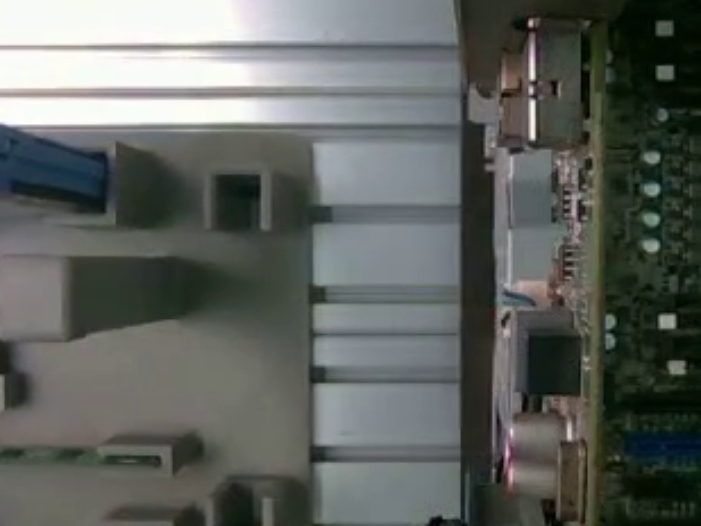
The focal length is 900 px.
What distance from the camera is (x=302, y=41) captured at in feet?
1.489

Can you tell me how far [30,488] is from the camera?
465 millimetres

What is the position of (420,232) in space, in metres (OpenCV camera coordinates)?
(0.036, -0.015, 0.446)

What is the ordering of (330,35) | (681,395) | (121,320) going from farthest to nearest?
(330,35) → (681,395) → (121,320)

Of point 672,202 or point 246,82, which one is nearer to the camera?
point 672,202

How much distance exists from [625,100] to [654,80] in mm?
16

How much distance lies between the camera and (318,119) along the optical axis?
45.3cm

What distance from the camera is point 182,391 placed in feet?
1.499

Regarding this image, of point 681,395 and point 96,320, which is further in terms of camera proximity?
point 681,395

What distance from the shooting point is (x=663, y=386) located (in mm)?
409

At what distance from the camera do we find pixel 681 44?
40.3 cm

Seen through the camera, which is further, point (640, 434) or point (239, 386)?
point (239, 386)

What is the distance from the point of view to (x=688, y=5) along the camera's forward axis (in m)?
0.398

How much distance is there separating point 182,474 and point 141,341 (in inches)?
2.74

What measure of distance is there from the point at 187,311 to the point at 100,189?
0.242 feet

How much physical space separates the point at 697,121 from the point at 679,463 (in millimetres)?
164

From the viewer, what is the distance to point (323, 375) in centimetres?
45.4

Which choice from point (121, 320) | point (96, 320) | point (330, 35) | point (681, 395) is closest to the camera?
point (96, 320)

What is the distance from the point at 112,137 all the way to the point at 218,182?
7.9cm

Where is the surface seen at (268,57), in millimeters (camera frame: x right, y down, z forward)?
(-39, -102, 456)

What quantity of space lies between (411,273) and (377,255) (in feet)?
0.063

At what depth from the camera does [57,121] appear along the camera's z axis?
0.472 metres

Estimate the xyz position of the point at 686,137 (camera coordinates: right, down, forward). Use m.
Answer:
(0.158, -0.060, 0.407)
